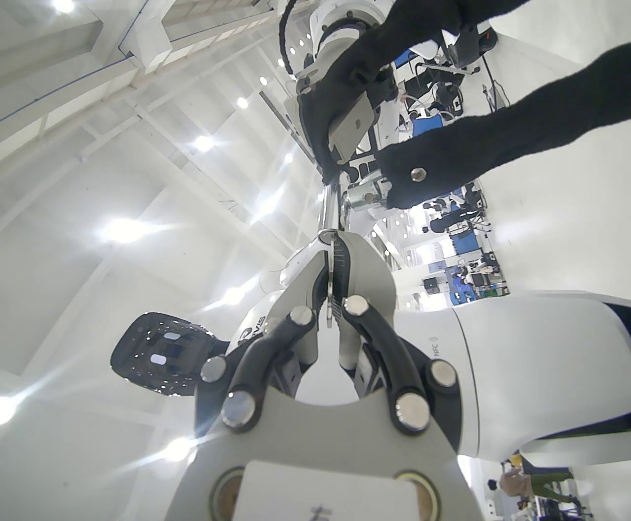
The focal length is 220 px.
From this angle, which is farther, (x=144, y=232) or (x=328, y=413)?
(x=144, y=232)

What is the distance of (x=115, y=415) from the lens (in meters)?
1.861

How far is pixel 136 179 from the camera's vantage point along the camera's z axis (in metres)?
2.401

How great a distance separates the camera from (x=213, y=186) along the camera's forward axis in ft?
10.424

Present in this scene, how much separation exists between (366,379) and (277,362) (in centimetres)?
3.3

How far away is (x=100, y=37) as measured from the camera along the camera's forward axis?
7.718 ft

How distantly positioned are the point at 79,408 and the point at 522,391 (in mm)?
2887

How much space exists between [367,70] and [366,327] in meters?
0.146

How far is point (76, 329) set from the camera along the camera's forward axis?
180.8 cm

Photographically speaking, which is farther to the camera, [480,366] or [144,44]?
[144,44]

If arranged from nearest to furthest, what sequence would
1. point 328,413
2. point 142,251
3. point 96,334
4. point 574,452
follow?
1. point 328,413
2. point 574,452
3. point 96,334
4. point 142,251

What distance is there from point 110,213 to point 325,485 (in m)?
3.065

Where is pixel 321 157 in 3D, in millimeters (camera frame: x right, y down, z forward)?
(-9, -57, 148)

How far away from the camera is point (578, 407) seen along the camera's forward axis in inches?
9.43

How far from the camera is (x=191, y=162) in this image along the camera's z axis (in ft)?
9.791

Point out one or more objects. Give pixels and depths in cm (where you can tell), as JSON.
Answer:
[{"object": "flat metal key", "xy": [330, 286], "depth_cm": 11.1}, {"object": "silver cylinder", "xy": [365, 194]}]

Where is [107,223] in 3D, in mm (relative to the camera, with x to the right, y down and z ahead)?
(-2184, -194, 2120)

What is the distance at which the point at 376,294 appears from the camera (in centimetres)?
9.5
